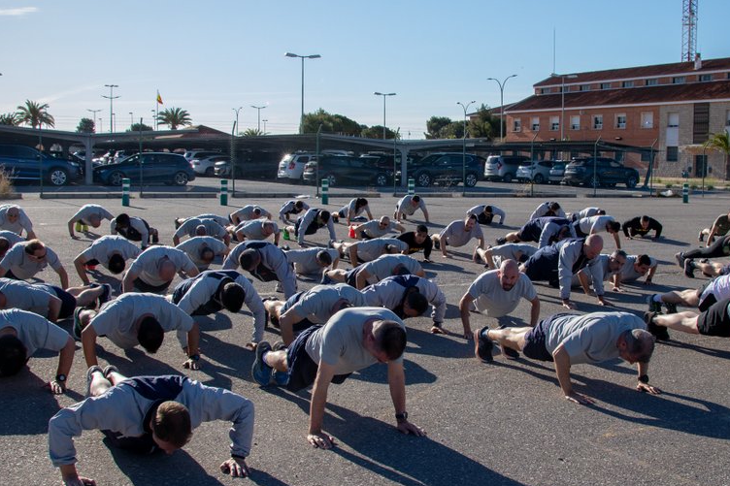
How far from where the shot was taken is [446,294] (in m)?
12.0

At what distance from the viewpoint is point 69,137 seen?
35.5m

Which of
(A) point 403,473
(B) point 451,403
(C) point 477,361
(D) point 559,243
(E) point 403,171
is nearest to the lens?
(A) point 403,473

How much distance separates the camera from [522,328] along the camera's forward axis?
7993 mm

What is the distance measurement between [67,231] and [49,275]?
5.49m

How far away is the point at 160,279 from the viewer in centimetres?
966

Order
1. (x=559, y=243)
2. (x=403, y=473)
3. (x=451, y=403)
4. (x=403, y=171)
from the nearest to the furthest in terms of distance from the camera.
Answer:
(x=403, y=473), (x=451, y=403), (x=559, y=243), (x=403, y=171)

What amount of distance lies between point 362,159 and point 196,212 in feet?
58.6

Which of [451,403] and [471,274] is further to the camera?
[471,274]

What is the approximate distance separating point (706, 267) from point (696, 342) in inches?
194

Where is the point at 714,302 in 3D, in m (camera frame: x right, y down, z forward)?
(3.85, 0.65, 9.38)

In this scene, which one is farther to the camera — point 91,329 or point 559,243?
point 559,243

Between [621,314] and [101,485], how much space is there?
418 centimetres

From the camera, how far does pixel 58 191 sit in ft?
100

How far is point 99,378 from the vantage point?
5866mm

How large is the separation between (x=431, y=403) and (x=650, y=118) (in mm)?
63376

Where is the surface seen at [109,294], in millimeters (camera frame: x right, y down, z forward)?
(-2596, 525, 9094)

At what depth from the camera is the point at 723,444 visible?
19.5 feet

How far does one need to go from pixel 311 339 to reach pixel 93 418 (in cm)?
184

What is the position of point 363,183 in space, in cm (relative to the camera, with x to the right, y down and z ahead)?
(-5, -272, 4020)

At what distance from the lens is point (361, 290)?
9256 millimetres

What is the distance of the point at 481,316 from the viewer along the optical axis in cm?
1025

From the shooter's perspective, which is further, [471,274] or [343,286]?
[471,274]
